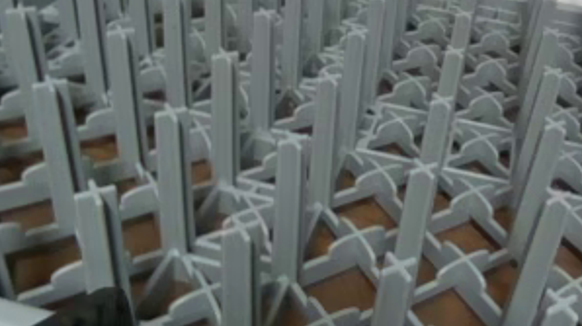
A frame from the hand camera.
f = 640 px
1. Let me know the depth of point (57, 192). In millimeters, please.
320
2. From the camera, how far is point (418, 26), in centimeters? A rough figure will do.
52
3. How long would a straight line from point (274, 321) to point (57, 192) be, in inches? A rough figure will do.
5
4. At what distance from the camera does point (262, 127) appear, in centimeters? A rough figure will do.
39
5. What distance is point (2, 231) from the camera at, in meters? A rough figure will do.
0.33
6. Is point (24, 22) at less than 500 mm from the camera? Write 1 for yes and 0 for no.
1
